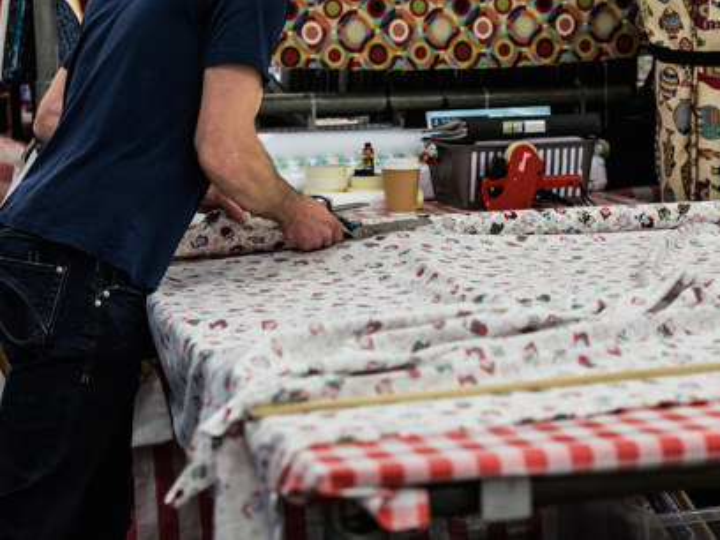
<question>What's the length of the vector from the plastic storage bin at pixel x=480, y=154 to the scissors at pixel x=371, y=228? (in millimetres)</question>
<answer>541 millimetres</answer>
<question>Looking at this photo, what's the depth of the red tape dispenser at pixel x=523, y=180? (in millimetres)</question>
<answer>3124 millimetres</answer>
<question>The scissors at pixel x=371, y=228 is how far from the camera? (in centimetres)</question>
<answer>272.3 centimetres</answer>
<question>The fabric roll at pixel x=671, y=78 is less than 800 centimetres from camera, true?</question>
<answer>Yes</answer>
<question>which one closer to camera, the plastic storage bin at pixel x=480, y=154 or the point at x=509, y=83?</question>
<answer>The plastic storage bin at pixel x=480, y=154</answer>
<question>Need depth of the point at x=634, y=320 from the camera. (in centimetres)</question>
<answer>203.0 centimetres</answer>
